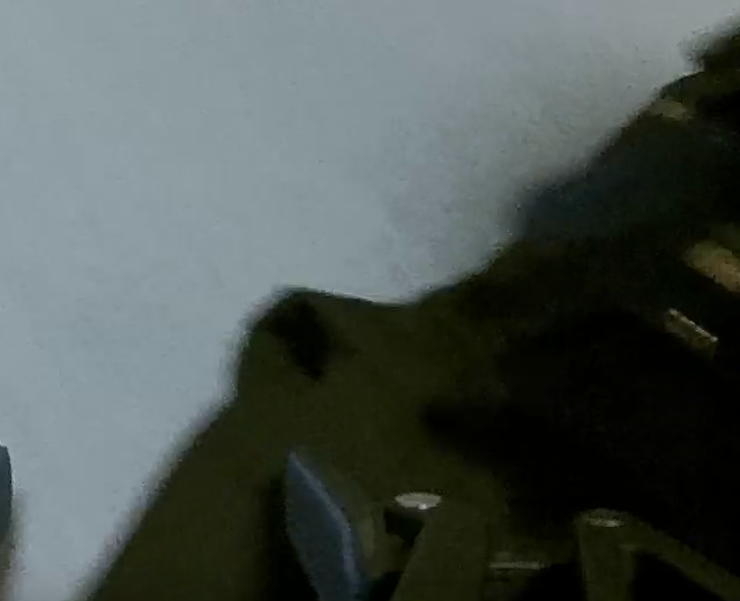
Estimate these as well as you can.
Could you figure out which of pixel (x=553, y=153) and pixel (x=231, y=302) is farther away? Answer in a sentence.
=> Comparing pixel (x=553, y=153) with pixel (x=231, y=302), the object at greater depth is pixel (x=553, y=153).
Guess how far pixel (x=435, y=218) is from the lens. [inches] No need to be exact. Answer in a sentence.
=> The distance between the lens and pixel (x=435, y=218) is 11 in.
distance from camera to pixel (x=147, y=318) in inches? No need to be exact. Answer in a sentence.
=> The camera is separated from pixel (x=147, y=318) by 9 in.
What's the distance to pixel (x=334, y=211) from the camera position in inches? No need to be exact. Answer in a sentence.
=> The depth of pixel (x=334, y=211) is 11 in.
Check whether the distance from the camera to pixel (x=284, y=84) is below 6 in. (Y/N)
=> N.
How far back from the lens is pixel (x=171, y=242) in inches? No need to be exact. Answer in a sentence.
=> In camera coordinates, pixel (x=171, y=242) has a depth of 9 in.
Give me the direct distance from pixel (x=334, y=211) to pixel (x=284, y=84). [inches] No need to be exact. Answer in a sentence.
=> As the crow flies, pixel (x=334, y=211) to pixel (x=284, y=84) is 2 in.
